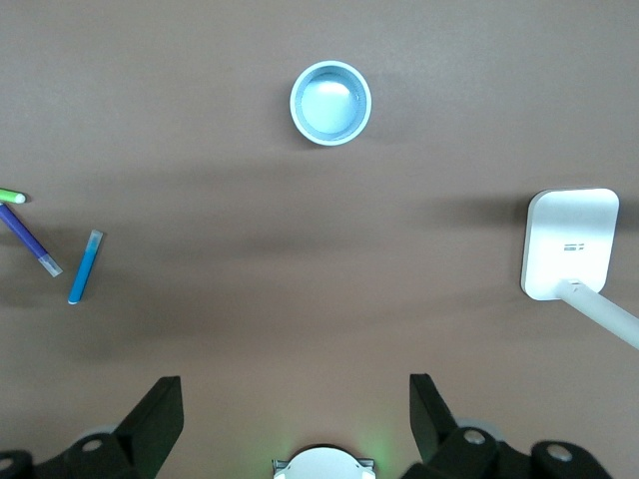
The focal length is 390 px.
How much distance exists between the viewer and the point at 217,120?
527mm

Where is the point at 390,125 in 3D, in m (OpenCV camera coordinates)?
(0.094, -0.158, 0.525)

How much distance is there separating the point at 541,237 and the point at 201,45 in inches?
21.12

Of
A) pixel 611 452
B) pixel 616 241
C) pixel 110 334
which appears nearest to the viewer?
pixel 616 241

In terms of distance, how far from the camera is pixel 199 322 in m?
0.62

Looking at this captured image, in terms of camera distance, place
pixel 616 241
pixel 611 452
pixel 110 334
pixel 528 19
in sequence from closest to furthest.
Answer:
pixel 528 19
pixel 616 241
pixel 110 334
pixel 611 452

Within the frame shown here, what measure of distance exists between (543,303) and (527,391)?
166mm

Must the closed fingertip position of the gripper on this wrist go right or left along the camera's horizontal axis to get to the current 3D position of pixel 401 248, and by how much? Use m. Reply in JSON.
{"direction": "right", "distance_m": 0.130}

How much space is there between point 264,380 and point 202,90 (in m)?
0.47

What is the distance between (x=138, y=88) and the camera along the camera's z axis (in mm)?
516

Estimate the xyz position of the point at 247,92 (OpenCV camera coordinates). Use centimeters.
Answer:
(-10.0, -19.9, 51.6)

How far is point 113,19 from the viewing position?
49.1cm

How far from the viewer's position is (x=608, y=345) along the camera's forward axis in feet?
2.04

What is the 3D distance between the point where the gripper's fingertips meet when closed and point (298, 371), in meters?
0.51

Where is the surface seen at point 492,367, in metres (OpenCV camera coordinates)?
(0.284, 0.211, 0.639)

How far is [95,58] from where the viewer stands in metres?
0.51

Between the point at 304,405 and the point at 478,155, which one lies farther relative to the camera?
the point at 304,405

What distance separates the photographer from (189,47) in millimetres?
500

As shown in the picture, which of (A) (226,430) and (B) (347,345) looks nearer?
(B) (347,345)

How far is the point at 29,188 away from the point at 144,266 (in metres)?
0.20

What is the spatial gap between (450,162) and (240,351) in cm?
44.2

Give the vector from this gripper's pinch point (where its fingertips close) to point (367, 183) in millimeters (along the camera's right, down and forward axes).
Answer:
(76, -142, 386)

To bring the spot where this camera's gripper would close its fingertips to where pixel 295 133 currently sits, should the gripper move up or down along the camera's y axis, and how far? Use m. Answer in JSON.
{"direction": "up", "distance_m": 0.208}

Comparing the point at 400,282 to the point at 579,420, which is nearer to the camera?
the point at 400,282

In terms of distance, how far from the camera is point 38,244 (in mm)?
580

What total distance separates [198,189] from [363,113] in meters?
0.27

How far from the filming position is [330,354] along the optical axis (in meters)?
0.64
